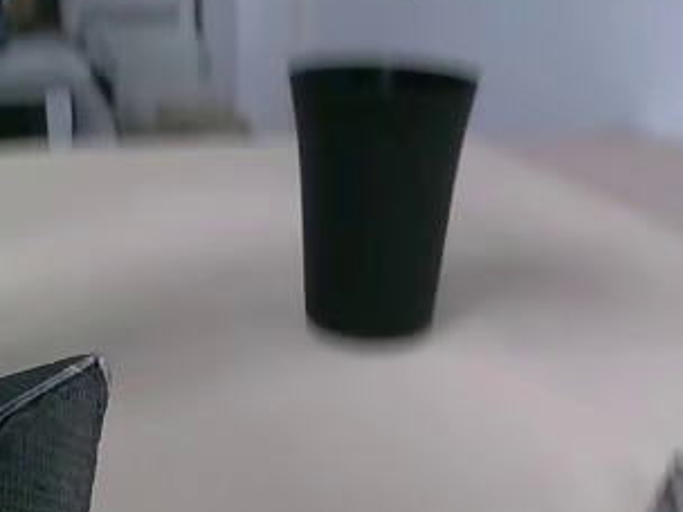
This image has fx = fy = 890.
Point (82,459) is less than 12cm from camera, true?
Yes.
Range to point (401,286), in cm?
38cm.
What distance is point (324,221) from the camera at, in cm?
38cm.
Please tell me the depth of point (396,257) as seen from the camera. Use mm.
378mm.
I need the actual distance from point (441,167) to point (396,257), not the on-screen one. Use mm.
41mm.
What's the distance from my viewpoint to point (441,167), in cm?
37cm.
